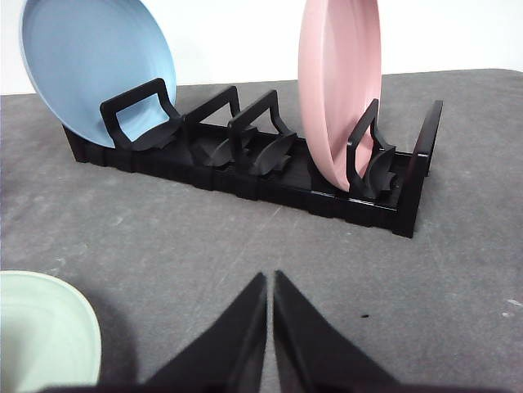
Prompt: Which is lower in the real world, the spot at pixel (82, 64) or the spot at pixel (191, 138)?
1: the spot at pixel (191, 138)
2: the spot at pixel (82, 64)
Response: 1

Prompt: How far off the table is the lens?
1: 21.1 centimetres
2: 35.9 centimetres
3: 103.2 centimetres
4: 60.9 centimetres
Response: 1

